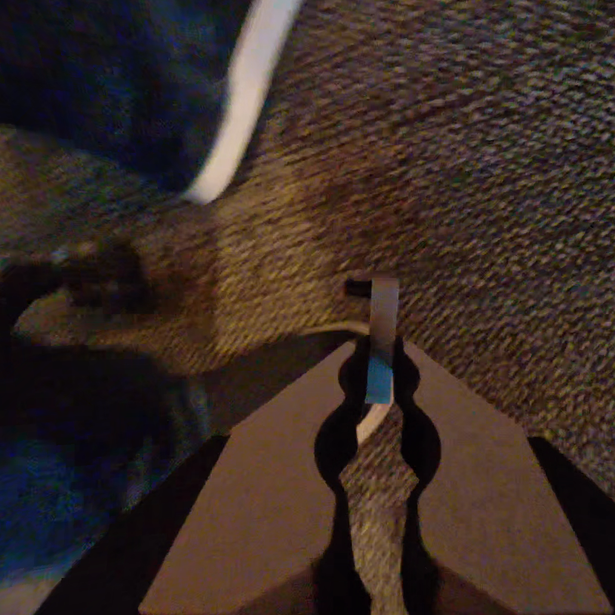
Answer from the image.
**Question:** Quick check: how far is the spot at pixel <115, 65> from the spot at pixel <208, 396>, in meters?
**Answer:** 0.21 m

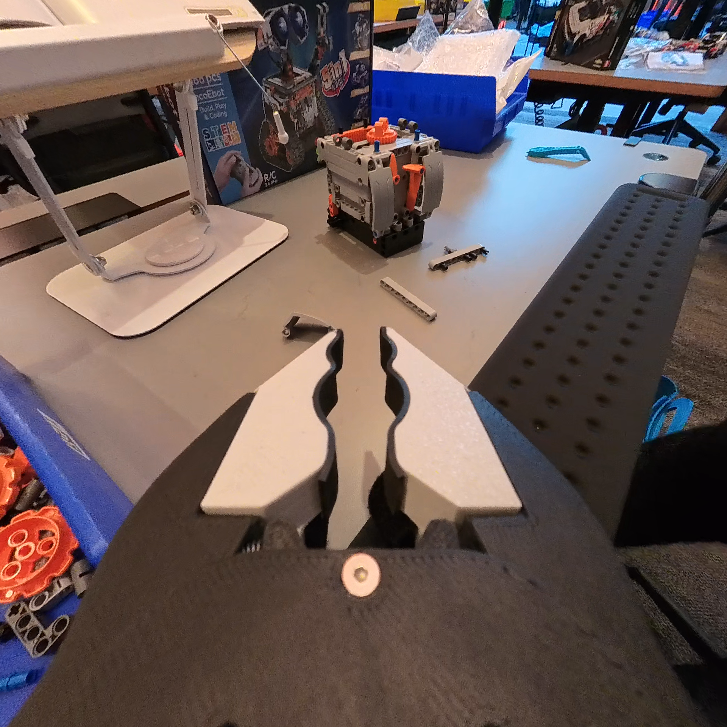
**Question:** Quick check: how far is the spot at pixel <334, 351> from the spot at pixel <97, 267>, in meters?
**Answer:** 0.33 m

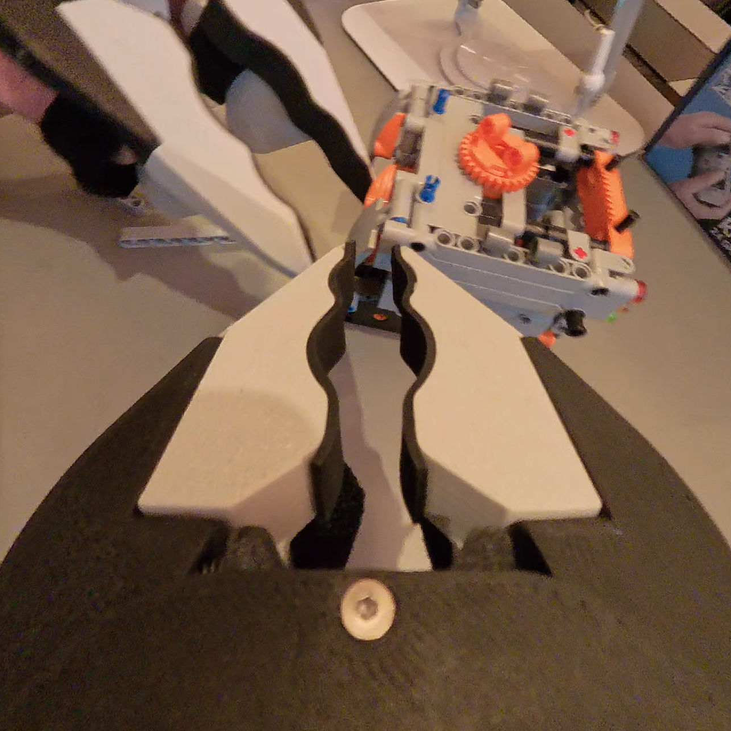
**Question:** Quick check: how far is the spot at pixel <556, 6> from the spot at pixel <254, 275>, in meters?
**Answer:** 0.42 m

